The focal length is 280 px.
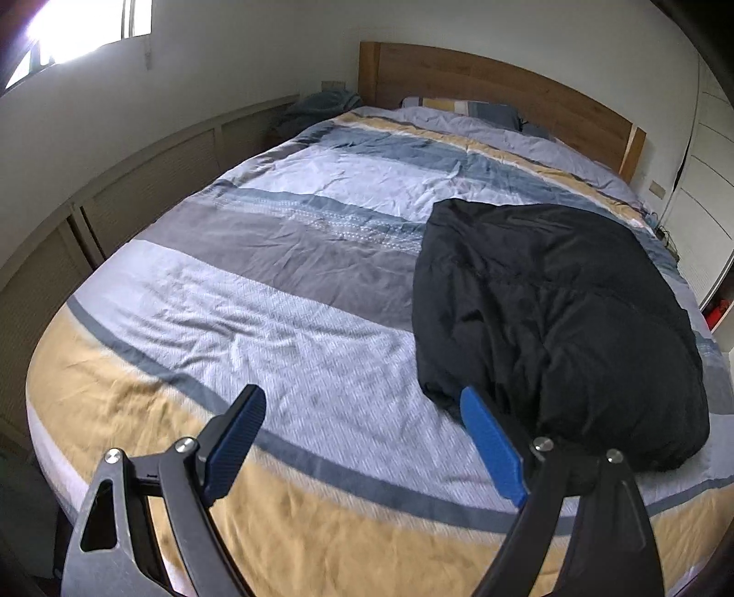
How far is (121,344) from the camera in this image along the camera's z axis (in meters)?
0.274

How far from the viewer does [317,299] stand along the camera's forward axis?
0.353 m

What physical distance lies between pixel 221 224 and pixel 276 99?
145.8 cm

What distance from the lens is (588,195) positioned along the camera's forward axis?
0.823 metres

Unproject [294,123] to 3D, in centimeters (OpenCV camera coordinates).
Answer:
(-39.3, -107.6, 132.5)

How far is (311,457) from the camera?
8.95 inches

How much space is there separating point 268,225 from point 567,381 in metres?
0.476

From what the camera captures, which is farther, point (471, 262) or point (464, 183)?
point (464, 183)

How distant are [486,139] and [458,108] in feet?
1.015

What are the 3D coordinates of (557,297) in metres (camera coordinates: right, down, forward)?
(0.193, -0.014, 0.233)

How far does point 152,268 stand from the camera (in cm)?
36.8

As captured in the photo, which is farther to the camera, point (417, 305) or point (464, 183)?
point (464, 183)

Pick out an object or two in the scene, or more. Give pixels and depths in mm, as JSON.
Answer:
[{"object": "bed", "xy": [275, 294], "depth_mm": 353}, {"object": "black padded jacket", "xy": [550, 317], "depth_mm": 226}, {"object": "low wall cabinet", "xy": [137, 183], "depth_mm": 755}]

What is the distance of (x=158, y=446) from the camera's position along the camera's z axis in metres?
0.211

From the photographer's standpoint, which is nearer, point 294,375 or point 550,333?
point 550,333

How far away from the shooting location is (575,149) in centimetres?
109.8

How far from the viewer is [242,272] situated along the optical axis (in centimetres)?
37.4

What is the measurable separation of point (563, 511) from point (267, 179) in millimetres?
800
